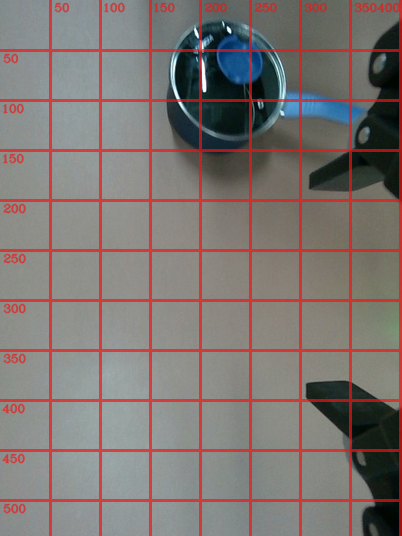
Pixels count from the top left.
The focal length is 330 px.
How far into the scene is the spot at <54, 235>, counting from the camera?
around 49.0 centimetres
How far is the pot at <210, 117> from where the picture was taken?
around 51.1 centimetres
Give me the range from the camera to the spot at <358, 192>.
around 60.4 centimetres
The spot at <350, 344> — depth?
around 59.6 centimetres
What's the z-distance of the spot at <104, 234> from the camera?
around 50.6 centimetres
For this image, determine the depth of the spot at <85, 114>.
around 50.3 centimetres
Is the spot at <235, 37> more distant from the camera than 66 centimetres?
no
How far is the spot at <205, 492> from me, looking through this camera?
around 53.3 centimetres
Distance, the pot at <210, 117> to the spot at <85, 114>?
around 19.5 centimetres
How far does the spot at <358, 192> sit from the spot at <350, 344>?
around 28.4 centimetres
